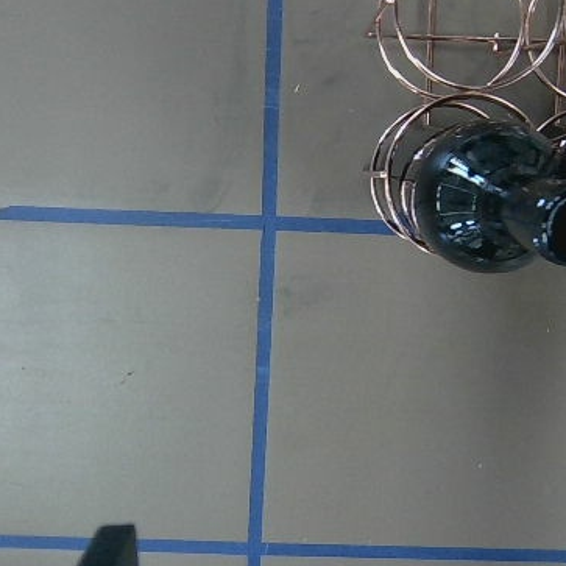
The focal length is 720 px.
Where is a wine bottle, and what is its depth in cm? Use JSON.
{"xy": [488, 200], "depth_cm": 30.6}
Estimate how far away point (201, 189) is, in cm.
48.3
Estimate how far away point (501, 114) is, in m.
0.479
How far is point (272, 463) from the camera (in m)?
0.515
